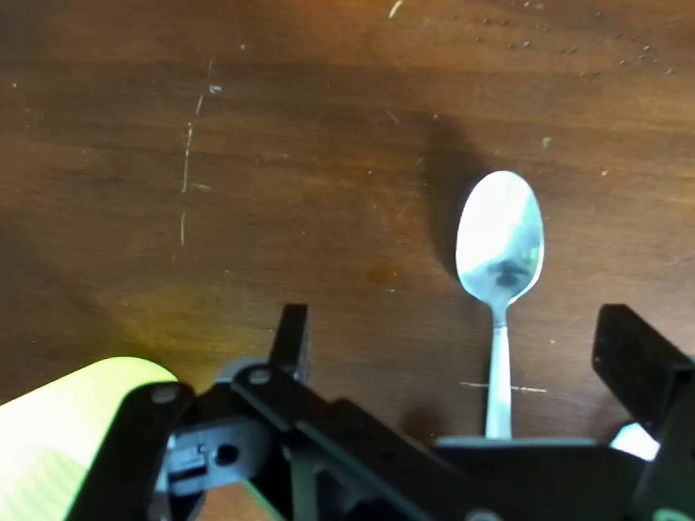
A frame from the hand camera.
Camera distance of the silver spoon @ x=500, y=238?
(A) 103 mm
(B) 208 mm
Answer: (B)
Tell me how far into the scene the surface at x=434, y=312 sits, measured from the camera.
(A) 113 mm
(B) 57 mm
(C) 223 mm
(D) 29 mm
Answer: (C)
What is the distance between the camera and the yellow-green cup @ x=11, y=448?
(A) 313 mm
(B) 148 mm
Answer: (B)
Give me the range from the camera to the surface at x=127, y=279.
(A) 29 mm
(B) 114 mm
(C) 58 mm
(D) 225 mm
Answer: (D)
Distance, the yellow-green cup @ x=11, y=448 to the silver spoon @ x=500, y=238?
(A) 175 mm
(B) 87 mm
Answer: (A)
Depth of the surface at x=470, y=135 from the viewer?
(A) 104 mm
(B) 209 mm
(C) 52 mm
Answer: (B)
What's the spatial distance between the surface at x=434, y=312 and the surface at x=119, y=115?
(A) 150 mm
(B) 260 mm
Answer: (A)
